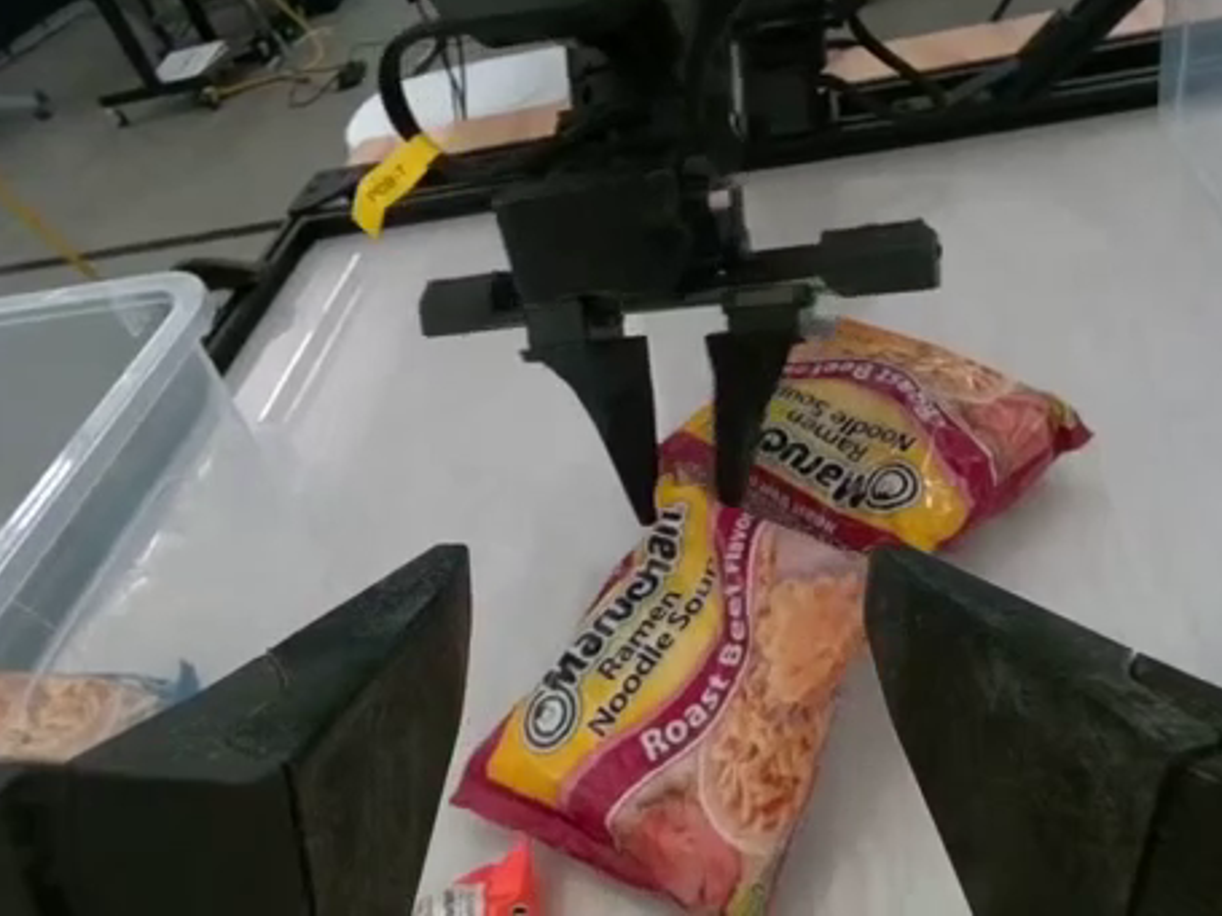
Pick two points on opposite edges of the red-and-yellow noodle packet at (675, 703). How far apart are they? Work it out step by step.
True size ~ 11.5 cm
Edges: (602, 867), (758, 519)
Apparent size = sqrt((758 - 602)**2 + (867 - 519)**2) = 381 px
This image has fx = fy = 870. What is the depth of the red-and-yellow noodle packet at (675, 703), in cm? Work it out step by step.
Depth = focal length * true size / apparent size = 870 * 11.5 / 381 = 26.3 cm
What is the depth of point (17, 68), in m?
4.887
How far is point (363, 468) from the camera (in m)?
0.457
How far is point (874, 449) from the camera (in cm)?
32.5
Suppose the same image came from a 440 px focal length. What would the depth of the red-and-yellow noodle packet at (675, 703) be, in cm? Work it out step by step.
Depth = focal length * true size / apparent size = 440 * 11.5 / 381 = 13.3 cm
